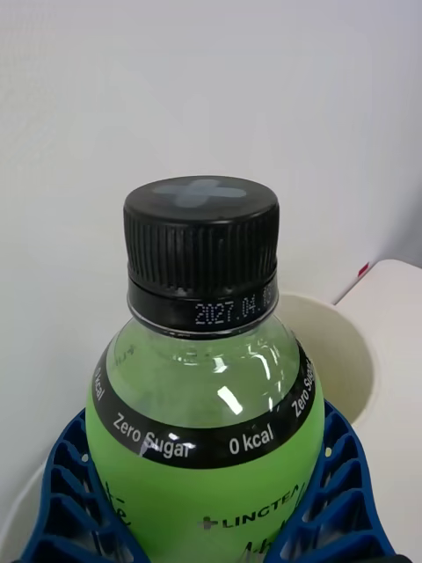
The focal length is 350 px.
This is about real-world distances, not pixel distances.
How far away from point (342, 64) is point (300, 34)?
87 mm

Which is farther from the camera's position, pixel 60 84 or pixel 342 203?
pixel 342 203

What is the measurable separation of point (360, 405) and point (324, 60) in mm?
362

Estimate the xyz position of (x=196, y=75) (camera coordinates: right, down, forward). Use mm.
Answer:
(-11, -170, 280)

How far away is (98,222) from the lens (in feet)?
0.925

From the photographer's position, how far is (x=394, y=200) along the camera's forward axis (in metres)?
0.658

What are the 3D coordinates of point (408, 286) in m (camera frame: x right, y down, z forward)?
(0.425, 0.006, 0.734)

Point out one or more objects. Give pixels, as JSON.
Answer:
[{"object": "PET bottle", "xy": [206, 413]}]

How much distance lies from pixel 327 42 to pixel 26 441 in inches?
19.41

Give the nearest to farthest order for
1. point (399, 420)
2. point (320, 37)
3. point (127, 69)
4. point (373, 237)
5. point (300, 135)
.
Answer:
point (127, 69) → point (320, 37) → point (300, 135) → point (399, 420) → point (373, 237)

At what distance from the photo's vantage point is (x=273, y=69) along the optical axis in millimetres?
330

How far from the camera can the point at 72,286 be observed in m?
0.290

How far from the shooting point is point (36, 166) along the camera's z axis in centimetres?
23.4

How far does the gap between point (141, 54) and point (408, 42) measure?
40.5 centimetres

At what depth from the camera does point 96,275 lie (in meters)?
0.300

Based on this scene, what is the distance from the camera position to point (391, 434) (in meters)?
0.516

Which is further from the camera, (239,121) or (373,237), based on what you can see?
(373,237)

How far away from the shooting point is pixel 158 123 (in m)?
0.278
